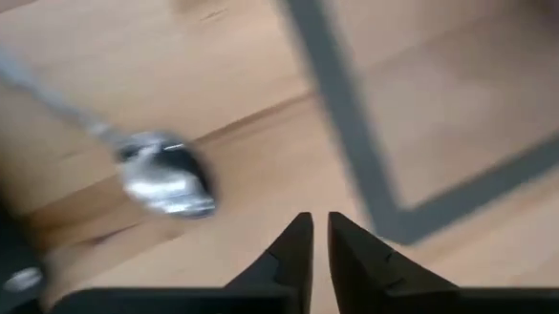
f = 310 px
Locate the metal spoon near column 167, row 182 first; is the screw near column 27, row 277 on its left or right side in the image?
Left
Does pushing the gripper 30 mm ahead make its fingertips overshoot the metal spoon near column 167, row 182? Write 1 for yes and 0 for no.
0
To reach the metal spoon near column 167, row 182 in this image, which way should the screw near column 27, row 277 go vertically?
Up
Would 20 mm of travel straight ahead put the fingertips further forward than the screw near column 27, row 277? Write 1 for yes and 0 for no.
0
